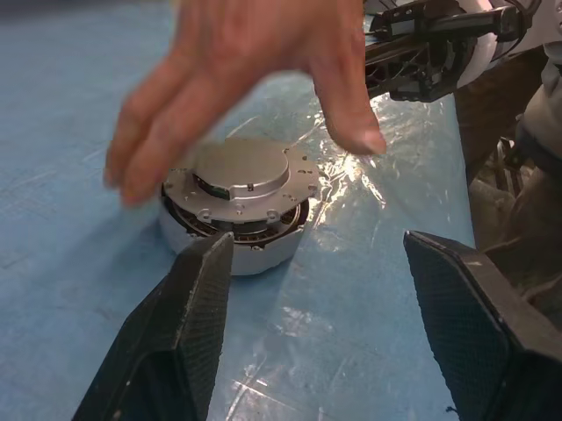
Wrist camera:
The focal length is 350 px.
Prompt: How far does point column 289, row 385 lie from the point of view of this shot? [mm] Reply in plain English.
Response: Around 163 mm.

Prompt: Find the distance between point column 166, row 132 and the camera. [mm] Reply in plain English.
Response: It's roughly 154 mm from the lens.

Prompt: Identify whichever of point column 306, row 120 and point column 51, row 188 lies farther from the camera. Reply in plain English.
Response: The farther one is point column 306, row 120.

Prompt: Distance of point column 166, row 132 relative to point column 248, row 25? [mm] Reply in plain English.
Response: It comes to 57 mm.

